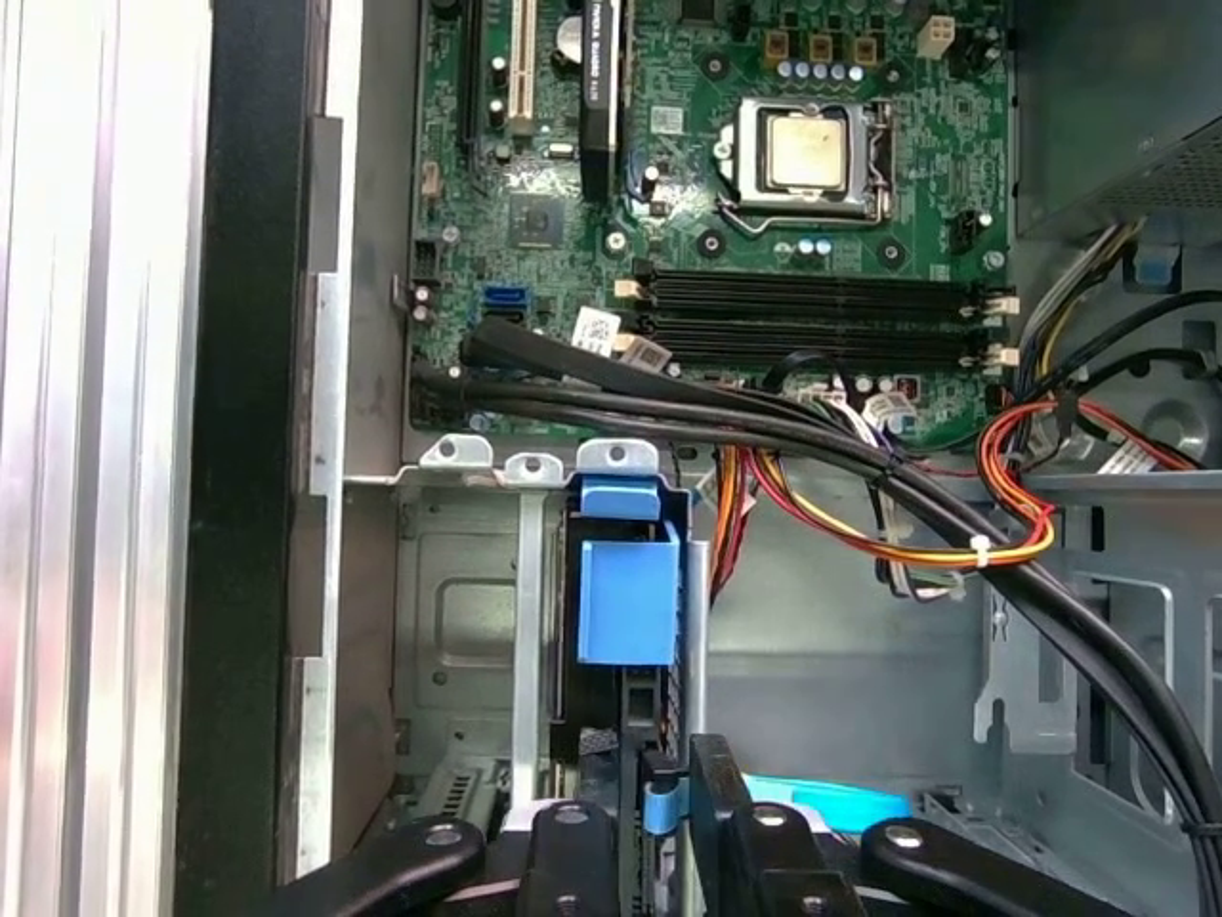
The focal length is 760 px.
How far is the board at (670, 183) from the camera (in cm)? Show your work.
Physical size ~ 23.5 cm
Edge pixels: (443, 183), (1009, 183)
Size in pixels = 1009 - 443 = 566 px
Distance from the camera = focal length * physical size / size in pixels = 760 * 23.5 / 566 = 31.6 cm
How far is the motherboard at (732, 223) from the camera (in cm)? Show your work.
Physical size ~ 24.5 cm
Edge pixels: (415, 223), (1007, 223)
Size in pixels = 1007 - 415 = 592 px
Distance from the camera = focal length * physical size / size in pixels = 760 * 24.5 / 592 = 31.5 cm
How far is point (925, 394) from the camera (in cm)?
30.9
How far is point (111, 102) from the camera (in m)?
0.316
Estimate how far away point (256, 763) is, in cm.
14.0
